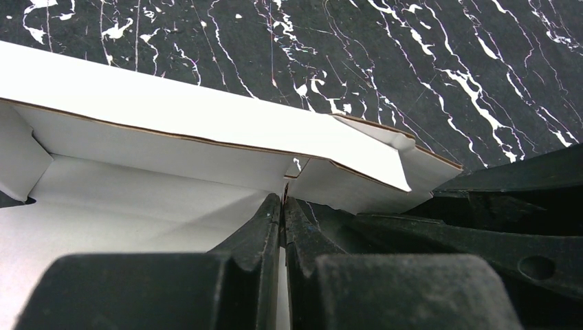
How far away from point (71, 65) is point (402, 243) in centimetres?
14.6

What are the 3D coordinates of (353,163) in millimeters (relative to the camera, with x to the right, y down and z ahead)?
(23, -1, 103)

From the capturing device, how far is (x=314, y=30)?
0.23m

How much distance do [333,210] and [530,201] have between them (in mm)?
91

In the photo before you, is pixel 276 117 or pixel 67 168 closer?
pixel 276 117

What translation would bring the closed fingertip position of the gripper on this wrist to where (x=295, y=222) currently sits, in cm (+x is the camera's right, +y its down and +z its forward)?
(0.6, 0.2, -4.3)

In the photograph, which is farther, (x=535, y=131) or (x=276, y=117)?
(x=535, y=131)

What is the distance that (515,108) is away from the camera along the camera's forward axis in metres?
0.25

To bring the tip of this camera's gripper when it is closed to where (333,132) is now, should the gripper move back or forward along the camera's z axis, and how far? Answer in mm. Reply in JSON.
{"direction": "back", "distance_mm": 43}

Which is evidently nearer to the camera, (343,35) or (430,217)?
(430,217)

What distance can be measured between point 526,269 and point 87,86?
14.8cm

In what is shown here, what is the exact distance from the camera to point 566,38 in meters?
0.31

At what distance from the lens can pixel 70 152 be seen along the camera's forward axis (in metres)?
0.15

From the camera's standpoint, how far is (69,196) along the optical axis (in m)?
0.15

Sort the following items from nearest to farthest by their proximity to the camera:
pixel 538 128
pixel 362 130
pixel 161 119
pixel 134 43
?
pixel 161 119
pixel 362 130
pixel 134 43
pixel 538 128

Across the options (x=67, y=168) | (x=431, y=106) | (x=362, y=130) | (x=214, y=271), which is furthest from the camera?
(x=431, y=106)

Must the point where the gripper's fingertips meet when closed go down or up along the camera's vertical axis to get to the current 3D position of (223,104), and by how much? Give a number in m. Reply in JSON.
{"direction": "up", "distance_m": 0.039}

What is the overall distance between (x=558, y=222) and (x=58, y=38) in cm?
26.4

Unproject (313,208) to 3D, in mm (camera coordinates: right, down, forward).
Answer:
(16, 24, 172)

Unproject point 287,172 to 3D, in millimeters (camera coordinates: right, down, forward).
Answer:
(0, 2, 148)

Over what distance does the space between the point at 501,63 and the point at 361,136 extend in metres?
0.24

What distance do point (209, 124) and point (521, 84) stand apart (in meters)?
0.30

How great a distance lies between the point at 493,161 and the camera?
22.1 cm

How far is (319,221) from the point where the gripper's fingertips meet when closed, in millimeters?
33

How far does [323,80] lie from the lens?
0.692 ft

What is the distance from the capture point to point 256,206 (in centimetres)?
16.6

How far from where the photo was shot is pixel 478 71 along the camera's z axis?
0.840 feet
